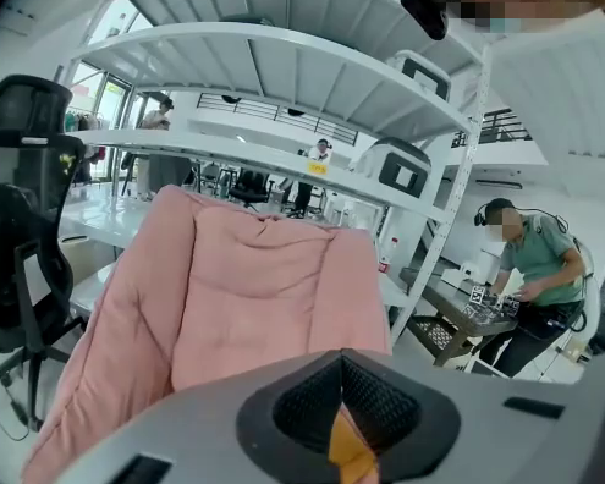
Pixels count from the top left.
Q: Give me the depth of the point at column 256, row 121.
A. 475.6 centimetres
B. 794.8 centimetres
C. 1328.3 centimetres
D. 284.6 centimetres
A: A. 475.6 centimetres
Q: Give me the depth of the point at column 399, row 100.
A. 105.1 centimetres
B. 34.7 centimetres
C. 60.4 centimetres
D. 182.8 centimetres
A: C. 60.4 centimetres
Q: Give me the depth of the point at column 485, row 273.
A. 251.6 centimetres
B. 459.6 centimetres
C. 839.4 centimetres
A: A. 251.6 centimetres
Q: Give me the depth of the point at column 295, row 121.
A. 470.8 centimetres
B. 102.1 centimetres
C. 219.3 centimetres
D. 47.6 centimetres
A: A. 470.8 centimetres
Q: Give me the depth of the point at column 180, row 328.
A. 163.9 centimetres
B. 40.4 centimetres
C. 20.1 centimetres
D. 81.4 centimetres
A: B. 40.4 centimetres
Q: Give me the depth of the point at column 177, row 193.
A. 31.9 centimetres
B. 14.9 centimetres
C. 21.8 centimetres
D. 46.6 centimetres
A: D. 46.6 centimetres
